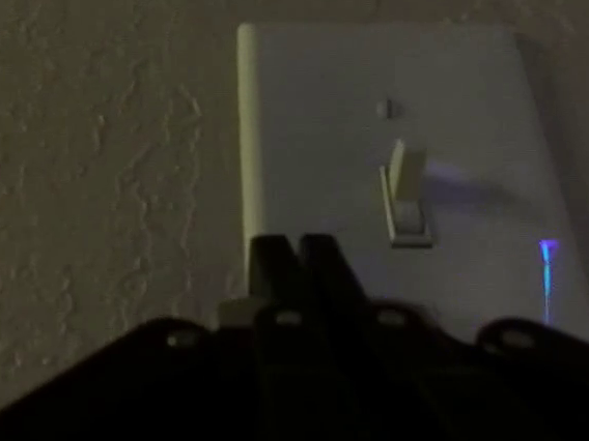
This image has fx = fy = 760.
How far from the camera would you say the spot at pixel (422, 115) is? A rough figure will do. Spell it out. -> eight inches
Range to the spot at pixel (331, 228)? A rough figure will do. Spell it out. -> eight inches
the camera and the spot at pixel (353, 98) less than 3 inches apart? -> no
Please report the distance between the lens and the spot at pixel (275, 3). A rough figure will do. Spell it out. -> nine inches
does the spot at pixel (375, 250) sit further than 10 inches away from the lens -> no
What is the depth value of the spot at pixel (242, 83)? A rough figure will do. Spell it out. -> nine inches
